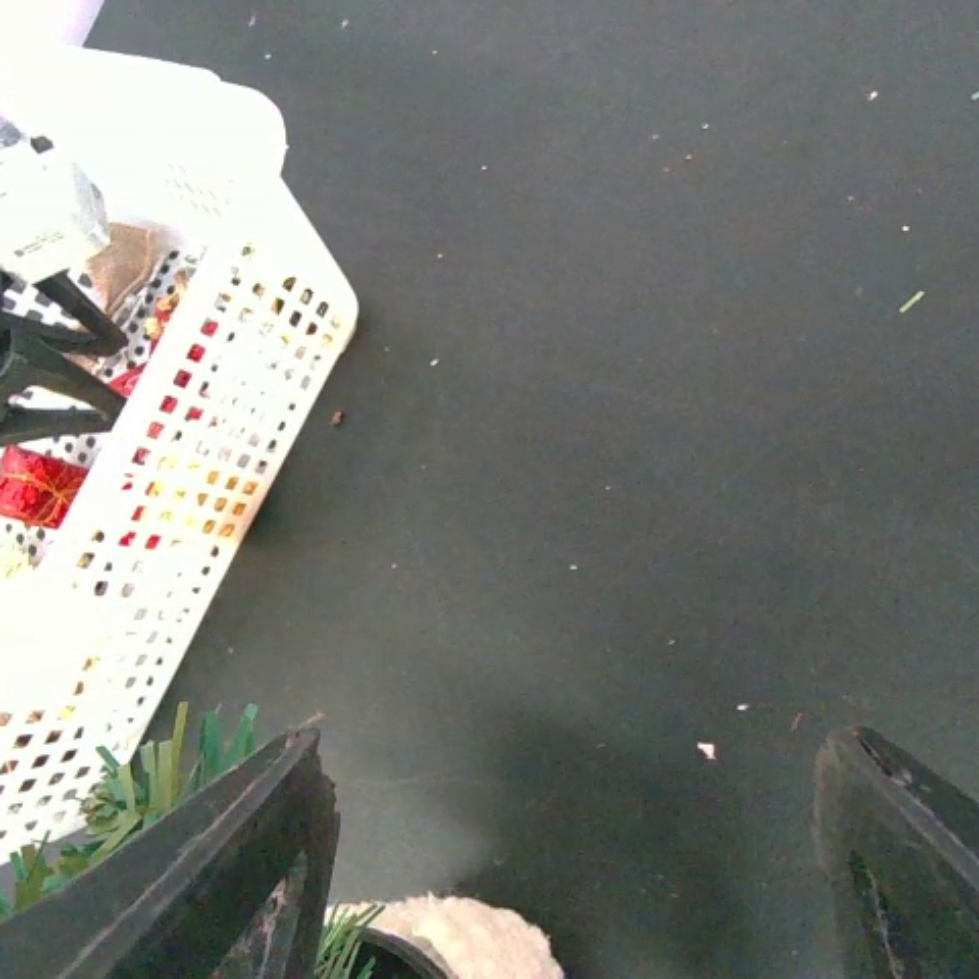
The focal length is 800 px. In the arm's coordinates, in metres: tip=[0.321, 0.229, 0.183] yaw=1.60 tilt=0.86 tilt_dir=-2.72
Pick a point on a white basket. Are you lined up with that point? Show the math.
White basket: pixel (86, 633)
Spot straight below the gripper: (801, 763)
Error right in the image ~ -0.241 m
Error up in the image ~ 0.045 m
Image right, in the arm's axes = (cos(yaw), sin(yaw)) = (cos(1.60), sin(1.60)) = (-0.029, 1.000)
Image up, in the arm's axes = (-sin(yaw), cos(yaw)) = (-1.000, -0.029)
Move = error right * image right + error up * image up = -0.241 * (-0.029, 1.000) + 0.045 * (-1.000, -0.029) = (-0.038, -0.242) m
Goal = tip + move = (0.321, 0.229) + (-0.038, -0.242) = (0.283, -0.013) m
Distance to move = sqrt((-0.038)**2 + (-0.242)**2) = 0.245 m
Lined up (within 0.02 m)? 0.245 >= 0.02, so no
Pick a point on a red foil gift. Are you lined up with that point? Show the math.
Red foil gift: pixel (33, 490)
Spot straight below the gripper: (801, 763)
Error right in the image ~ -0.362 m
Error up in the image ~ 0.131 m
Image right, in the arm's axes = (cos(yaw), sin(yaw)) = (cos(1.60), sin(1.60)) = (-0.029, 1.000)
Image up, in the arm's axes = (-sin(yaw), cos(yaw)) = (-1.000, -0.029)
Move = error right * image right + error up * image up = -0.362 * (-0.029, 1.000) + 0.131 * (-1.000, -0.029) = (-0.121, -0.366) m
Goal = tip + move = (0.321, 0.229) + (-0.121, -0.366) = (0.200, -0.137) m
Distance to move = sqrt((-0.121)**2 + (-0.366)**2) = 0.385 m
Lined up (within 0.02 m)? 0.385 >= 0.02, so no
